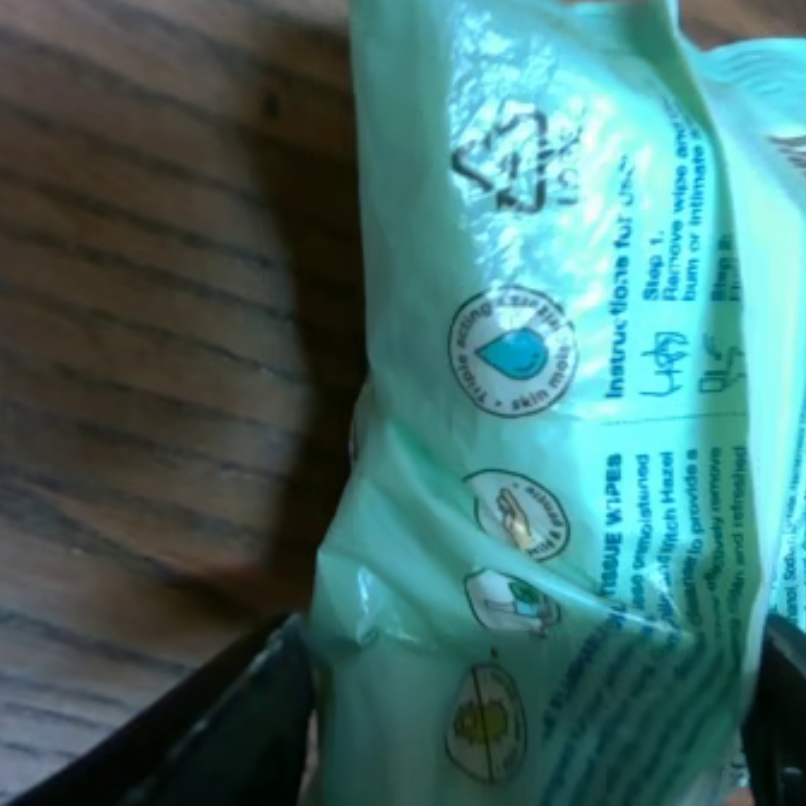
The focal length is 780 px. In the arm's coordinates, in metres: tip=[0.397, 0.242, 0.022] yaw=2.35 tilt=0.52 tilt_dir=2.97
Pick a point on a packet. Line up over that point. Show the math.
Packet: at (617, 176)
Going straight down, the gripper lands at: (520, 655)
Offset right in the image: about 0.005 m
Offset up in the image: about 0.056 m
Image right, in the arm's axes = (cos(yaw), sin(yaw)) = (cos(2.35), sin(2.35)) = (-0.703, 0.711)
Image up, in the arm's axes = (-sin(yaw), cos(yaw)) = (-0.711, -0.703)
Move = offset right * image right + offset up * image up = 0.005 * (-0.703, 0.711) + 0.056 * (-0.711, -0.703) = (-0.043, -0.036) m
Goal = tip + move = (0.397, 0.242) + (-0.043, -0.036) = (0.354, 0.206) m
Distance to move = sqrt((-0.043)^2 + (-0.036)^2) = 0.056 m
Lined up before moving (within 0.02 m)? 0.056 >= 0.02, so no
